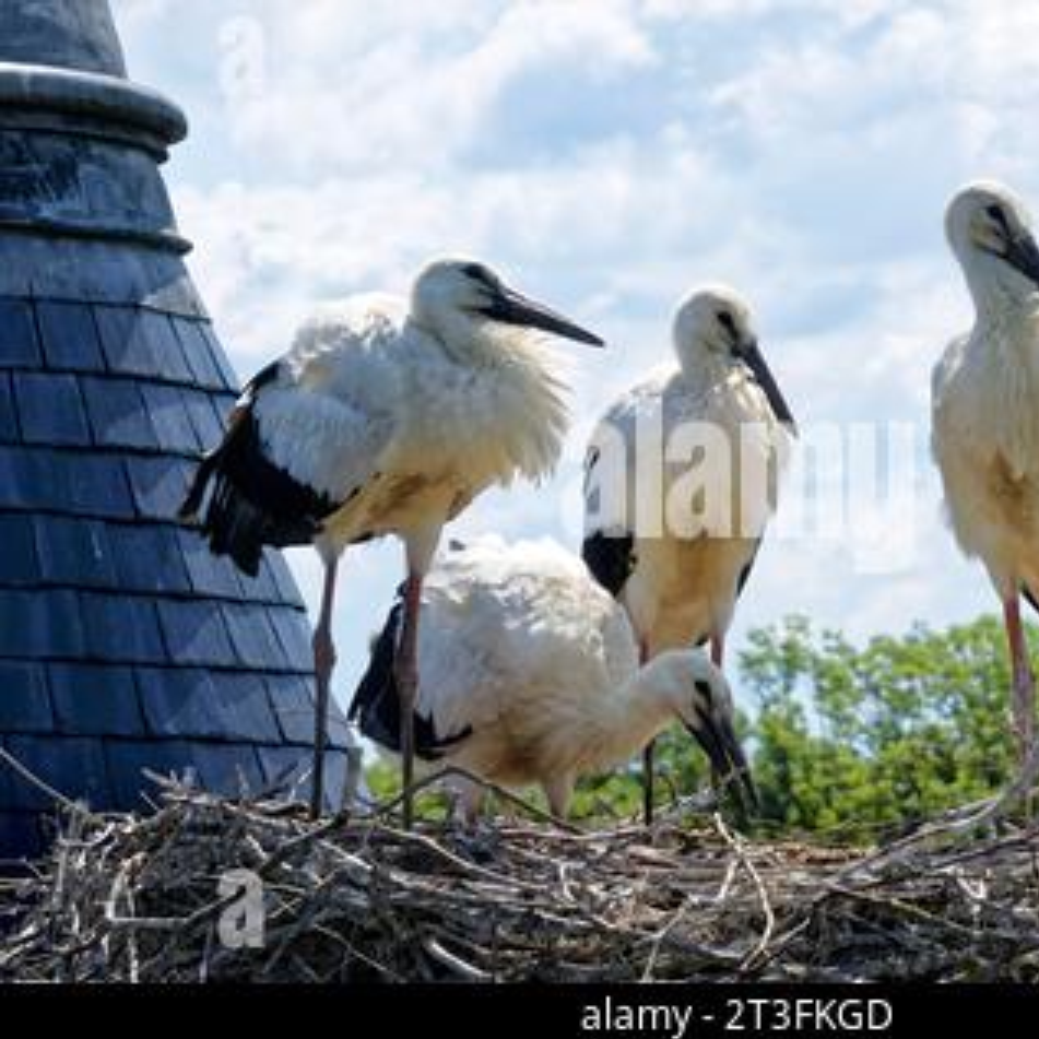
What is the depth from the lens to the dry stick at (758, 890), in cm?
969.9
